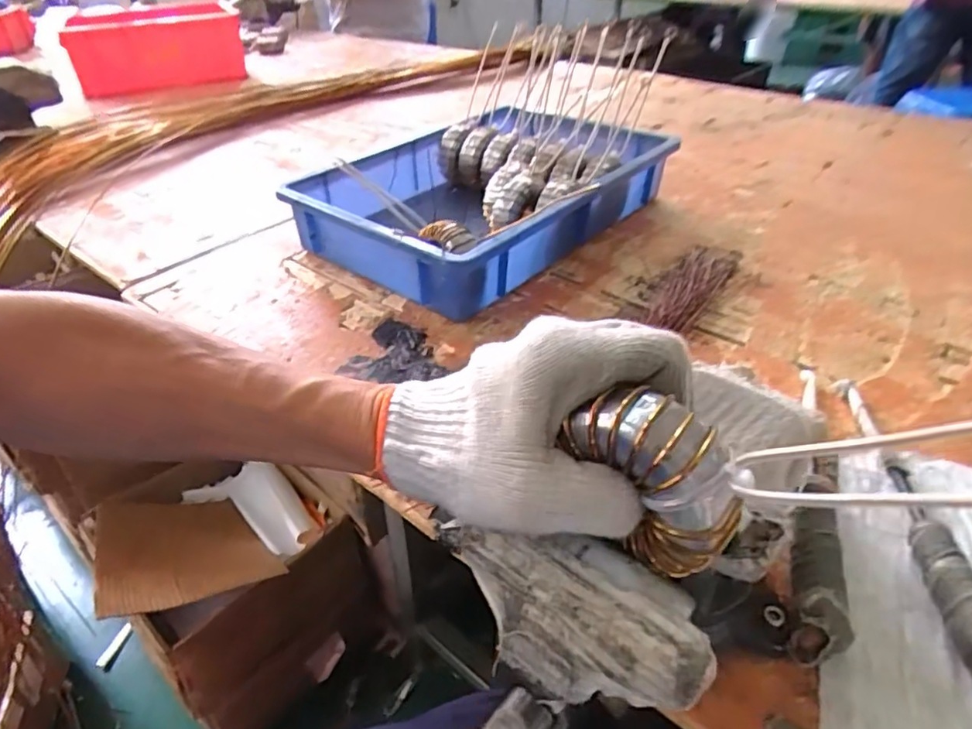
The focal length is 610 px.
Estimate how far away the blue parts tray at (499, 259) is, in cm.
73.3
